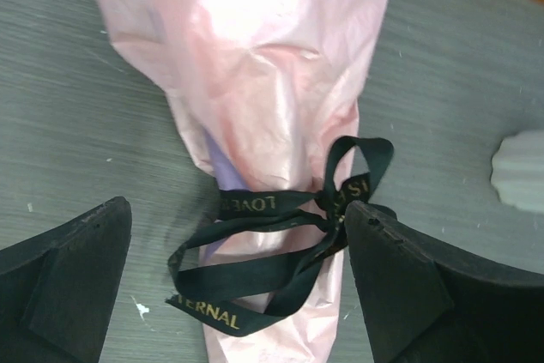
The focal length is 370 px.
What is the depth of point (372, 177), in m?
0.212
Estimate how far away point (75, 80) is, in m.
0.291
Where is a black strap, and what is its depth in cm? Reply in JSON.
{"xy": [262, 212], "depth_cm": 26.9}
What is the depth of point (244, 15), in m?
0.212
